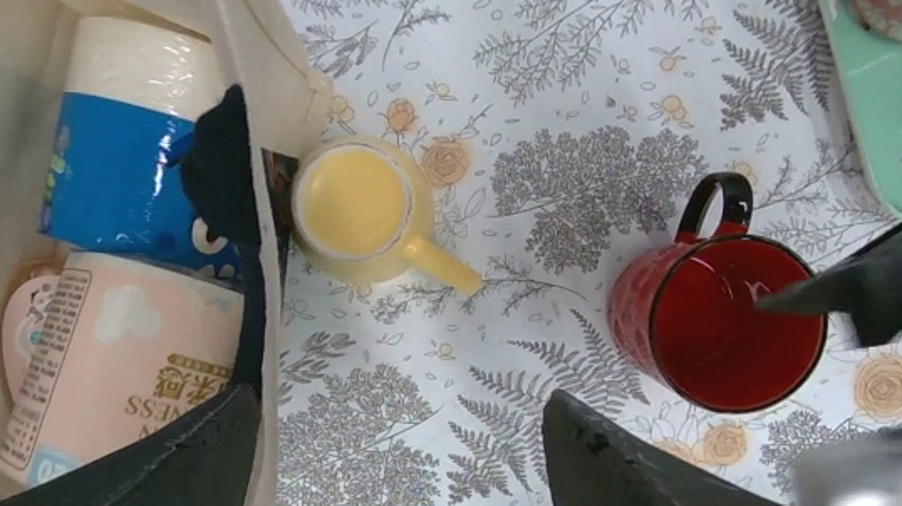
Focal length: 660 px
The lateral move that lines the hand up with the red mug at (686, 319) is seven inches to the right.
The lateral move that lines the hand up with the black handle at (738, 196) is seven inches to the right.
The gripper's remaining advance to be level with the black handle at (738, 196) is seven inches.
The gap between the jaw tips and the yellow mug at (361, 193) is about seven inches.
